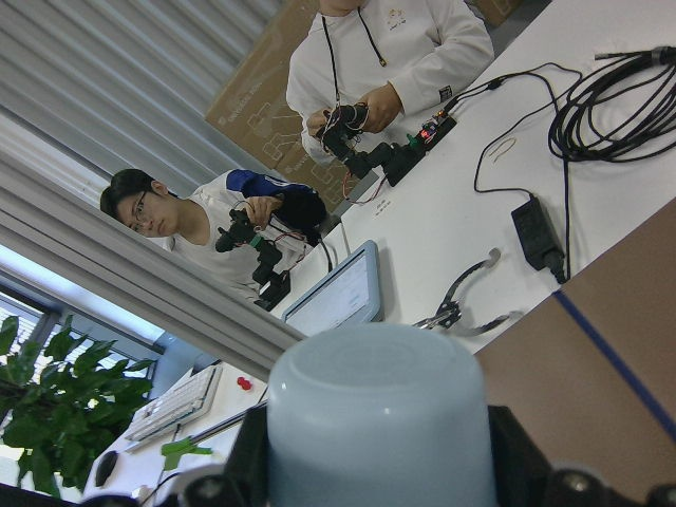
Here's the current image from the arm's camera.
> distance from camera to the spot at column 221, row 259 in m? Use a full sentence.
From the look of it, the spot at column 221, row 259 is 1.55 m from the camera.
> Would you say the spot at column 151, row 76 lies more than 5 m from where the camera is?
No
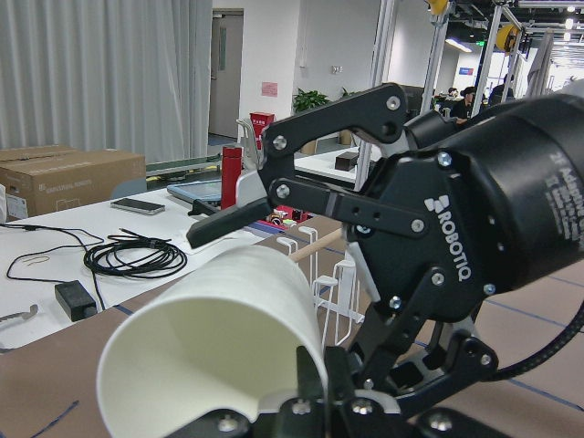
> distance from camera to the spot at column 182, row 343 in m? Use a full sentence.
From the look of it, the spot at column 182, row 343 is 0.20 m from the camera.
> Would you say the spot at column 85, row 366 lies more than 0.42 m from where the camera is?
Yes
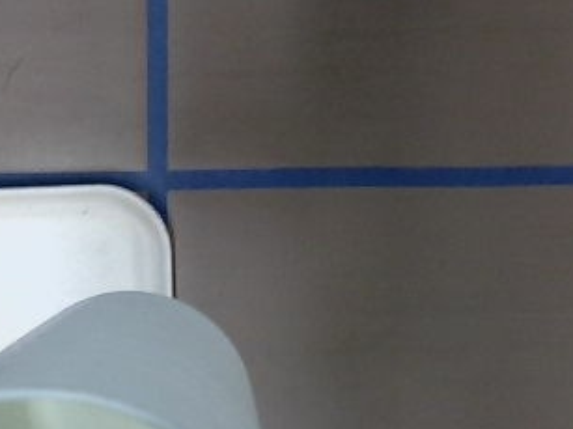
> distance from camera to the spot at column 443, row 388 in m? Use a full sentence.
From the look of it, the spot at column 443, row 388 is 0.47 m from the camera.
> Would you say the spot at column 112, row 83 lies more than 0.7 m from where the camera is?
No
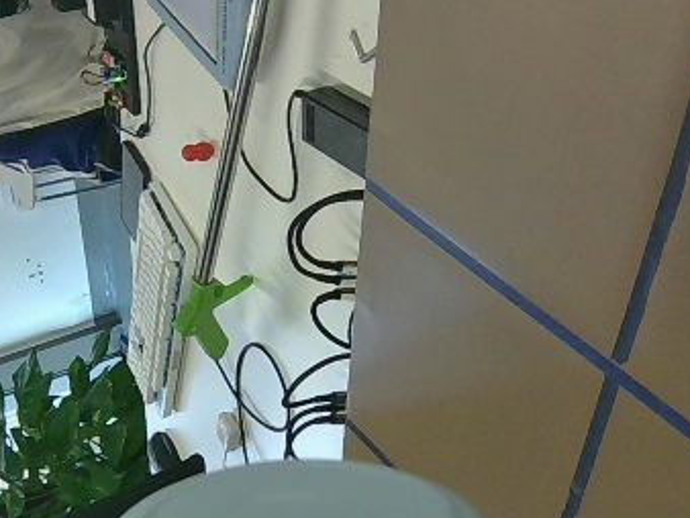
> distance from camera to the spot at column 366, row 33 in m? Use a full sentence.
From the look of it, the spot at column 366, row 33 is 0.77 m from the camera.
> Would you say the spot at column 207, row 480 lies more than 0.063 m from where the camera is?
Yes
